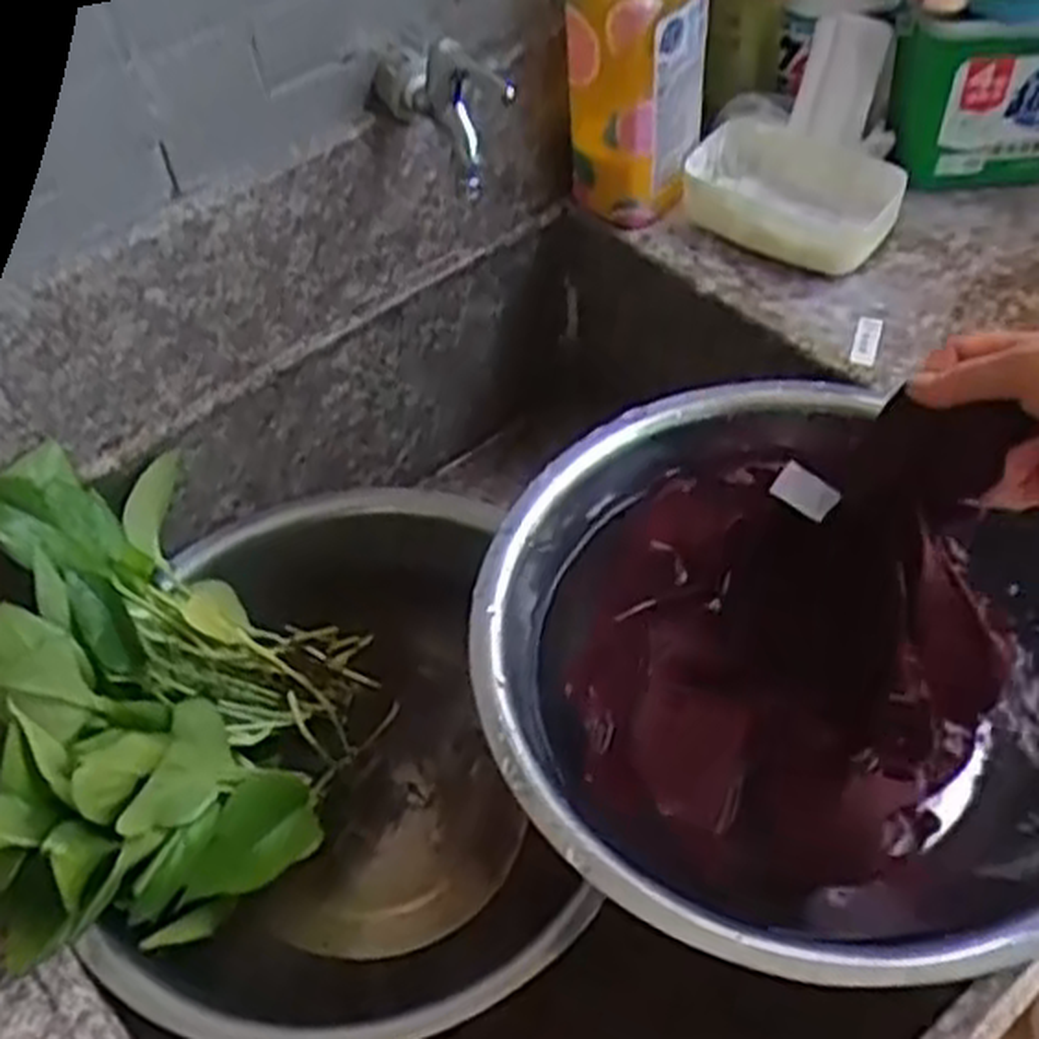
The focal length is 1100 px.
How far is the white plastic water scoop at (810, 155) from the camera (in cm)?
79.4
